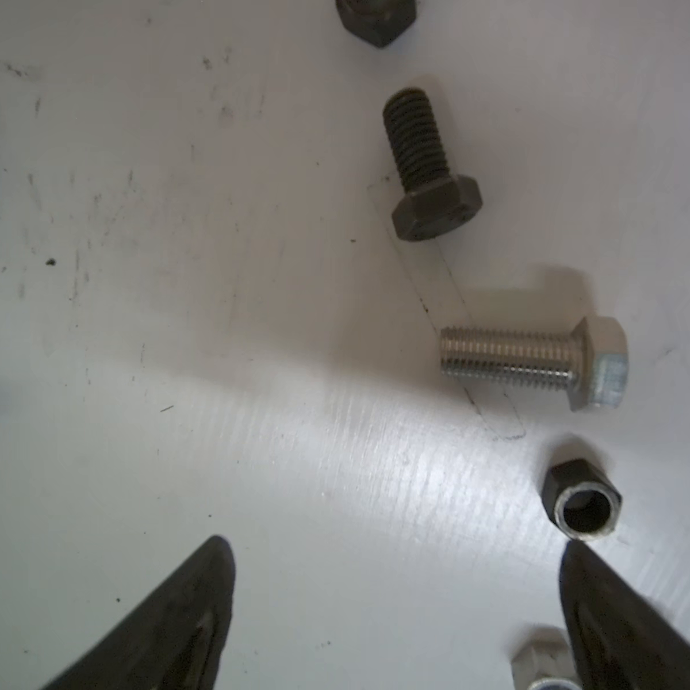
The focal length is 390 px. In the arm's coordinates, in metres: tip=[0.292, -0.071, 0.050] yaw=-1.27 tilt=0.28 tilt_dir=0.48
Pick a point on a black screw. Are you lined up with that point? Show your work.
Black screw: at (428, 167)
Spot straight below the gripper: (399, 474)
Error right in the image ≈ 0.008 m
Error up in the image ≈ 0.091 m
Image right, in the arm's axes = (cos(yaw), sin(yaw)) = (cos(-1.27), sin(-1.27)) = (0.296, -0.955)
Image up, in the arm's axes = (-sin(yaw), cos(yaw)) = (0.955, 0.296)
Move = error right · image right + error up · image up = 0.008 · (0.296, -0.955) + 0.091 · (0.955, 0.296) = (0.089, 0.019) m
Goal = tip + move = (0.292, -0.071) + (0.089, 0.019) = (0.381, -0.052) m
Distance to move = √(0.089² + 0.019²) = 0.091 m
Lined up (within 0.02 m)? 0.091 ≥ 0.02, so no
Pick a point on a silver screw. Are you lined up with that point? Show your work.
Silver screw: at (533, 364)
Spot straight below the gripper: (399, 474)
Error right in the image ≈ 0.038 m
Error up in the image ≈ 0.042 m
Image right, in the arm's axes = (cos(yaw), sin(yaw)) = (cos(-1.27), sin(-1.27)) = (0.296, -0.955)
Image up, in the arm's axes = (-sin(yaw), cos(yaw)) = (0.955, 0.296)
Move = error right · image right + error up · image up = 0.038 · (0.296, -0.955) + 0.042 · (0.955, 0.296) = (0.051, -0.024) m
Goal = tip + move = (0.292, -0.071) + (0.051, -0.024) = (0.343, -0.095) m
Distance to move = √(0.051² + (-0.024)²) = 0.056 m
Lined up (within 0.02 m)? 0.056 ≥ 0.02, so no
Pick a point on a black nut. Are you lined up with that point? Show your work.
Black nut: at (583, 505)
Spot straight below the gripper: (399, 474)
Error right in the image ≈ 0.061 m
Error up in the image ≈ -0.004 m
Image right, in the arm's axes = (cos(yaw), sin(yaw)) = (cos(-1.27), sin(-1.27)) = (0.296, -0.955)
Image up, in the arm's axes = (-sin(yaw), cos(yaw)) = (0.955, 0.296)
Move = error right · image right + error up · image up = 0.061 · (0.296, -0.955) + (-0.004) · (0.955, 0.296) = (0.014, -0.059) m
Goal = tip + move = (0.292, -0.071) + (0.014, -0.059) = (0.306, -0.130) m
Distance to move = √(0.014² + (-0.059)²) = 0.061 m
Lined up (within 0.02 m)? 0.061 ≥ 0.02, so no
